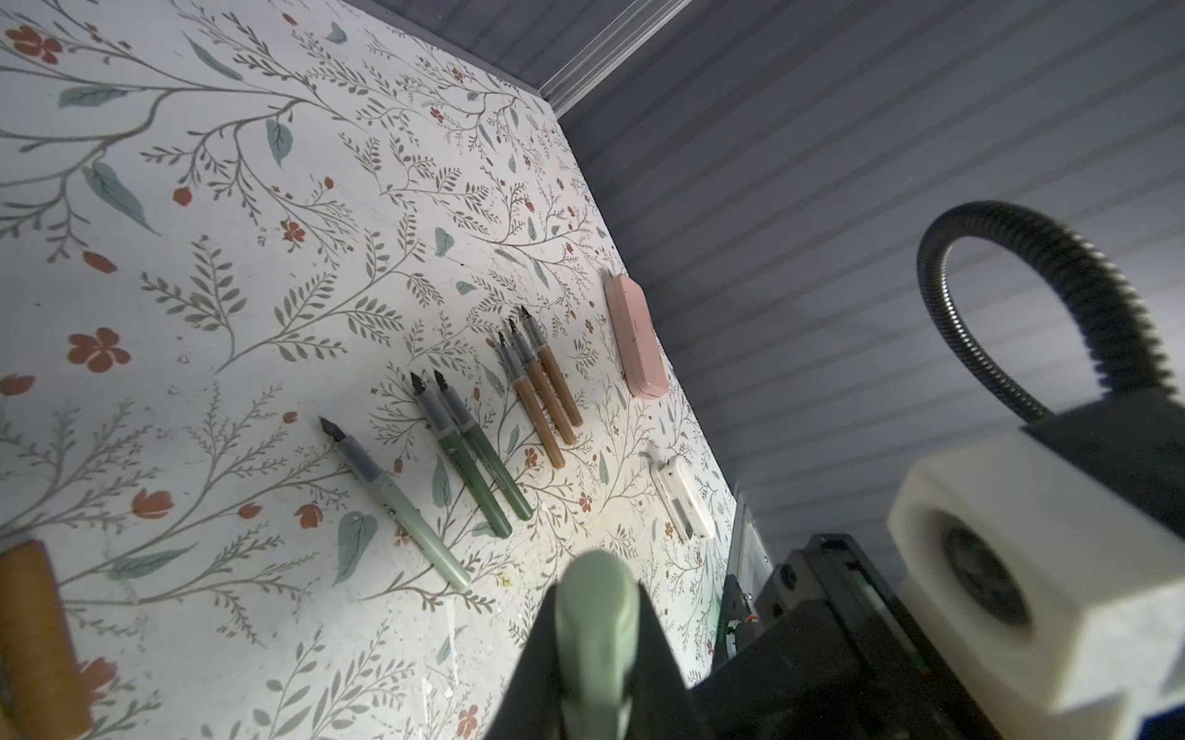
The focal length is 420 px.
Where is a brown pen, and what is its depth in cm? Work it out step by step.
Position in the image: (512, 363)
Endpoints: (498, 336), (560, 467)
Size in pixels = √((560 - 498)² + (467 - 336)²) = 145 px
Actual size ≈ 11.8 cm
Distance = focal length × actual size / size in pixels = 420 × 11.8 / 145 = 34.2 cm
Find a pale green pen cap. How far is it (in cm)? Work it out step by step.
Position in the image: (598, 599)
Endpoints: (557, 645), (637, 645)
Size in pixels = 637 - 557 = 80 px
Actual size ≈ 1.3 cm
Distance = focal length × actual size / size in pixels = 420 × 1.3 / 80 = 6.8 cm
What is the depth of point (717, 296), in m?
0.696
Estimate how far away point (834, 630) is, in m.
0.112
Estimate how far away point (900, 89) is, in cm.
53.8
